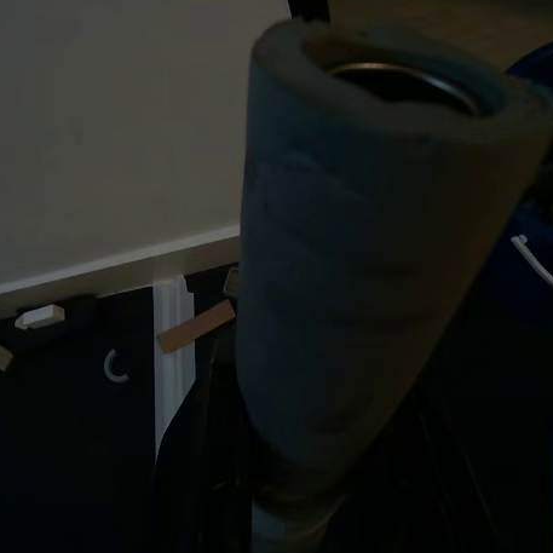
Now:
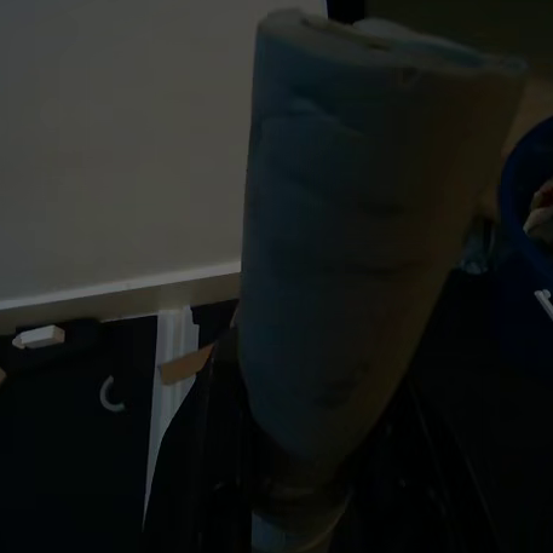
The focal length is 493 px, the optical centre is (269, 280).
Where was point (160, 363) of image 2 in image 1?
[158, 333]
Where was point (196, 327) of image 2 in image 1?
[191, 295]
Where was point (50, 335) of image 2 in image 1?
[50, 315]
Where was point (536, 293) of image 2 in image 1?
[513, 239]
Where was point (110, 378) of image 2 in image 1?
[113, 351]
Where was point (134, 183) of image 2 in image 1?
[111, 160]
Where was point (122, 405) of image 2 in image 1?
[126, 376]
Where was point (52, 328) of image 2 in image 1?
[52, 307]
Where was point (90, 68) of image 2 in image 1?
[48, 49]
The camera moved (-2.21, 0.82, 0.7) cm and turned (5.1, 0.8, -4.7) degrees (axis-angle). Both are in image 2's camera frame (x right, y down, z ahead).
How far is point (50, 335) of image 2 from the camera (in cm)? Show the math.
Same point in image 1: (50, 315)
Lens distortion: small
Corrected for the turn = (50, 315) rotated by (-5.1, -0.8, 4.7) degrees = (36, 341)
Parallax in x = 36 - 50 = -14 px
Pixels from centre = 36 - 269 = -233 px
Depth = (focal length * move right - pixels from centre * move ahead) / parallax = (493 * (-2.21) - (-233) * 0.7) / (-14) = (-1089.53 - (-163.1)) / (-14) = -926.43 / (-14) = 66.2 cm
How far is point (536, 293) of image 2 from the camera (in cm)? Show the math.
Same point in image 1: (513, 239)
Lens distortion: small
Corrected for the turn = (513, 239) rotated by (-5.1, -0.8, 4.7) degrees = (505, 303)
Parallax in x = 505 - 536 = -31 px
Pixels from centre = 505 - 269 = 236 px
Depth = (focal length * move right - pixels from centre * move ahead) / parallax = (493 * (-2.21) - 236 * 0.7) / (-31) = (-1089.53 - 165.2) / (-31) = -1254.73 / (-31) = 40.5 cm
